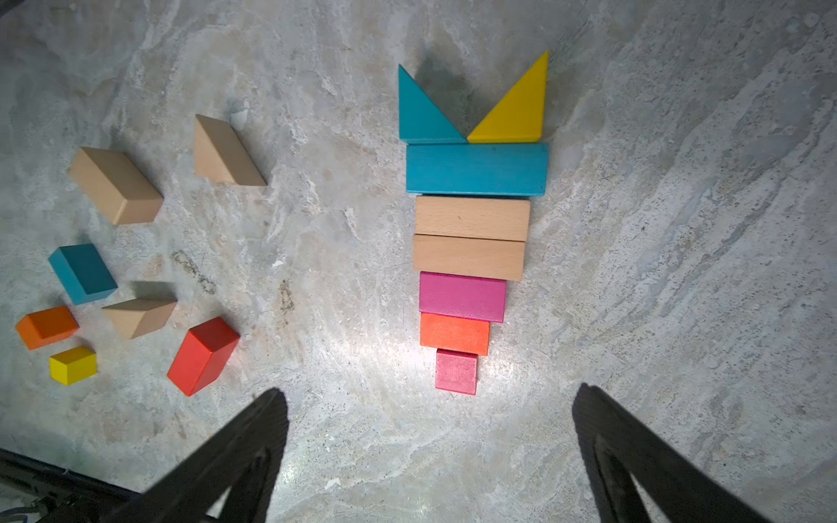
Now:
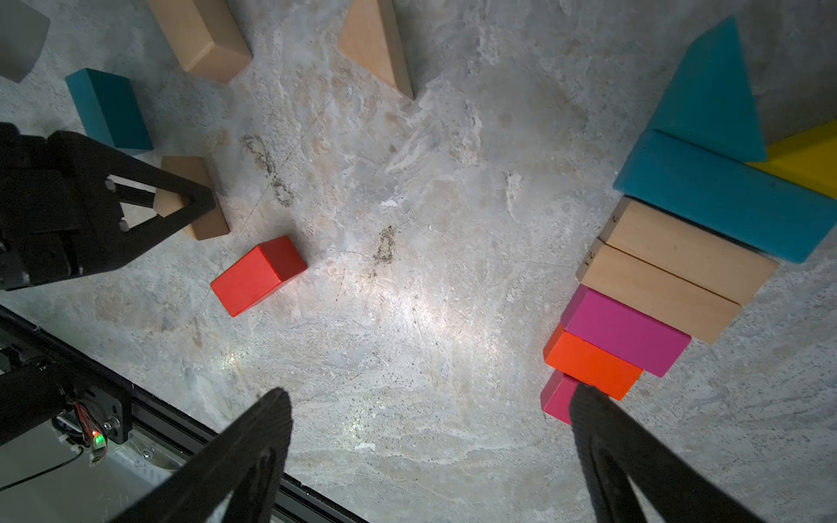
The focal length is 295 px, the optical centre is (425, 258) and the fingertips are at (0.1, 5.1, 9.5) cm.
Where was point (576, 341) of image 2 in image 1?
[435, 318]
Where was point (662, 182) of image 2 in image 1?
[426, 176]
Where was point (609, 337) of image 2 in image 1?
[452, 304]
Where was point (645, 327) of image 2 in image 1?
[473, 286]
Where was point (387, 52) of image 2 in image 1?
[223, 164]
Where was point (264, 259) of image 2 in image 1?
[196, 339]
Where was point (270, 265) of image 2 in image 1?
[200, 342]
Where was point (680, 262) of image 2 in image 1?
[468, 226]
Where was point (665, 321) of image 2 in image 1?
[482, 275]
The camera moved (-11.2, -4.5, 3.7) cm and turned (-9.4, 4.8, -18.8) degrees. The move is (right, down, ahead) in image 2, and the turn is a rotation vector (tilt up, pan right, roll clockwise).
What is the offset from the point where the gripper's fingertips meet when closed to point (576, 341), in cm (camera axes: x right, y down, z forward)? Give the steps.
Same point in image 1: (435, 318)
Lens distortion: small
Without the rotation = (435, 318) rotated by (9.4, -4.8, 18.8) degrees = (399, 266)
Parallax in x = 399 - 576 = -177 px
Pixels from centre = 399 - 425 = -26 px
Depth = (focal length * move right - pixels from centre * move ahead) / parallax = (295 * (-11.2) - (-26) * 3.7) / (-177) = (-3304 - (-96.2)) / (-177) = -3207.8 / (-177) = 18.1 cm
Right of the camera ~ 9.2 cm
Down from the camera ~ 4.8 cm
From the fingertips = (right, down, depth) - fingertips = (9.2, 4.8, 18.1) - (0.1, 5.1, 9.5) = (9.1, -0.3, 8.6) cm
Is that point where the fingertips would close? no
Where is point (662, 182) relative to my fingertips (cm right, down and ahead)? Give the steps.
Same point in image 1: (426, 176)
Lens distortion: small
Without the rotation = (426, 176) rotated by (9.4, -4.8, 18.8) degrees = (437, 123)
Parallax in x = 437 - 662 = -225 px
Pixels from centre = 437 - 425 = 12 px
Depth = (focal length * move right - pixels from centre * move ahead) / parallax = (295 * (-11.2) - 12 * 3.7) / (-225) = (-3304 - 44.4) / (-225) = -3348.4 / (-225) = 14.9 cm
Right of the camera ~ 12.0 cm
Down from the camera ~ -3.6 cm
From the fingertips = (right, down, depth) - fingertips = (12.0, -3.6, 14.9) - (0.1, 5.1, 9.5) = (11.9, -8.7, 5.4) cm
Is that point where the fingertips would close? no
